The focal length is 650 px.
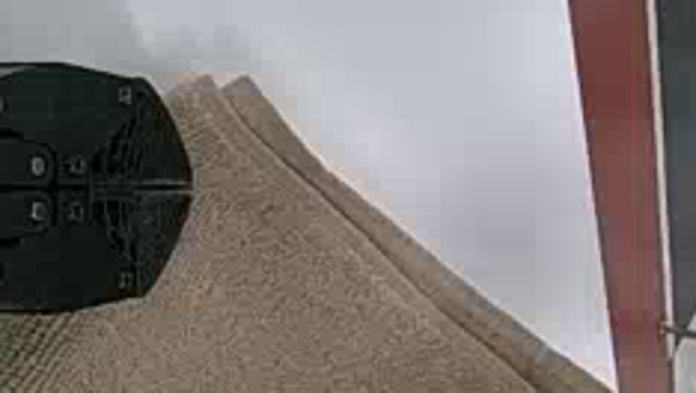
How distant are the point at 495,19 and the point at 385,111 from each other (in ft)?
0.331

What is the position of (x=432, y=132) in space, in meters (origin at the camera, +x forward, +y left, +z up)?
(0.333, -0.045, 0.033)

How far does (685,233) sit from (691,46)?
3.432 ft

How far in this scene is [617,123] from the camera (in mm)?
2595

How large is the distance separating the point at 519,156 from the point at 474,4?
0.332ft

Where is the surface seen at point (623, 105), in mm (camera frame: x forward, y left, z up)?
(2627, -1165, 384)

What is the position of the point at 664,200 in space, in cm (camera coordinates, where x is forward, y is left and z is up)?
(315.2, -161.7, -2.4)

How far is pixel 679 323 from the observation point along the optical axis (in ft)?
11.758

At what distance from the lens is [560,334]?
18.28 inches

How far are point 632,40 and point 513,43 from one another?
101.17 inches

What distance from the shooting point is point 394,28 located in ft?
0.997

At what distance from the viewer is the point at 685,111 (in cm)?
325.1

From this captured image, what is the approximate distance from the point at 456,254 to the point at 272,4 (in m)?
0.175

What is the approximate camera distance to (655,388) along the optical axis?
3.422 meters

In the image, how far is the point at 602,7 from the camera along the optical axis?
2373 millimetres

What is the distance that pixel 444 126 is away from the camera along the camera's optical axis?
33.9 centimetres

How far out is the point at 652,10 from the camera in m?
2.747

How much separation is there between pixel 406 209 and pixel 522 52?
13.1cm
